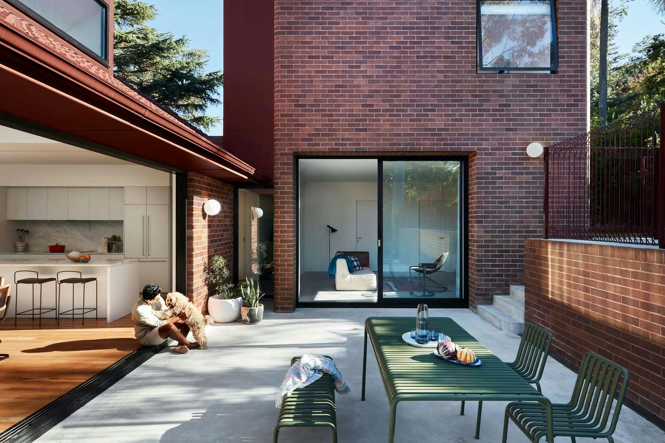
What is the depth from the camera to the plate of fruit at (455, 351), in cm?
311.9
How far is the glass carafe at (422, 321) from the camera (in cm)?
362.5
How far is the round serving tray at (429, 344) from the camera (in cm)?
354.3
